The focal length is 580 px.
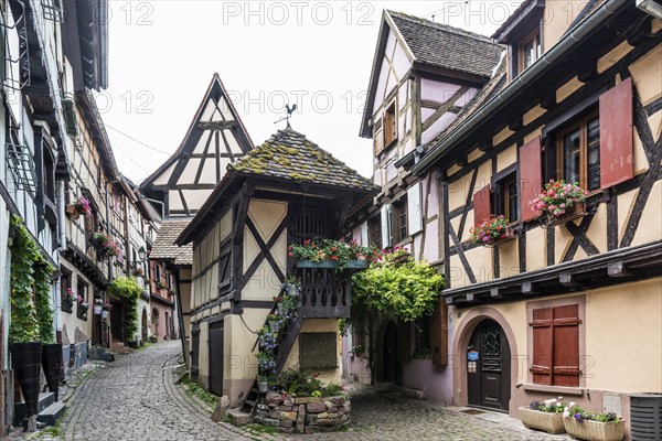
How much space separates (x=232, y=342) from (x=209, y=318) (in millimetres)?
2832

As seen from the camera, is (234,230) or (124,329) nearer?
(234,230)

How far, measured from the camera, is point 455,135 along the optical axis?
35.5ft

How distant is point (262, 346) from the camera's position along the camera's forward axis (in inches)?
385

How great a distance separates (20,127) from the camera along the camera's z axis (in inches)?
359

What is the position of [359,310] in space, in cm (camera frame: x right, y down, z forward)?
(57, 184, 1193)

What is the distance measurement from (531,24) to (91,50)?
11.7 meters

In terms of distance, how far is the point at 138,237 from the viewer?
98.5ft

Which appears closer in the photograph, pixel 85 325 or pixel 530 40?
pixel 530 40

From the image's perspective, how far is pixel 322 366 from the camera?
10.6 meters

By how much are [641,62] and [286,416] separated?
7.08 metres

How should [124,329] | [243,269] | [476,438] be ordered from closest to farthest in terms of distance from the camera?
1. [476,438]
2. [243,269]
3. [124,329]

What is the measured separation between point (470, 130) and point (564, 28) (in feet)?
7.52

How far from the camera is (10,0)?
7895 millimetres

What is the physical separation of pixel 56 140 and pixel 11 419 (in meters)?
6.36

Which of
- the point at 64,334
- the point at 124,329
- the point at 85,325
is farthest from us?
the point at 124,329

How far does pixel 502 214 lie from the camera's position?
10.6m

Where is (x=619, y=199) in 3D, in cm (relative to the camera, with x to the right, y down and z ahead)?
(374, -28, 758)

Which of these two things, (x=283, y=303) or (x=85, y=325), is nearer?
(x=283, y=303)

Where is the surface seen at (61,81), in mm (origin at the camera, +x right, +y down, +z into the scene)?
(-6530, -3379, 14148)

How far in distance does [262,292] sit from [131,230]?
19.4m

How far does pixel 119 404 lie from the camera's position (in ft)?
36.9

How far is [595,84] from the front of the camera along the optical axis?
8156 mm
